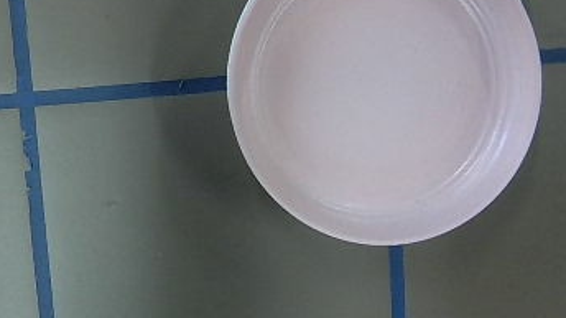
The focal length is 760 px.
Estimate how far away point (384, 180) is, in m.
0.517
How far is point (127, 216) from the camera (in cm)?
51.5
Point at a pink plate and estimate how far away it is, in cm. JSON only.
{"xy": [384, 58], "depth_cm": 50.8}
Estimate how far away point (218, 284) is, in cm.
52.5
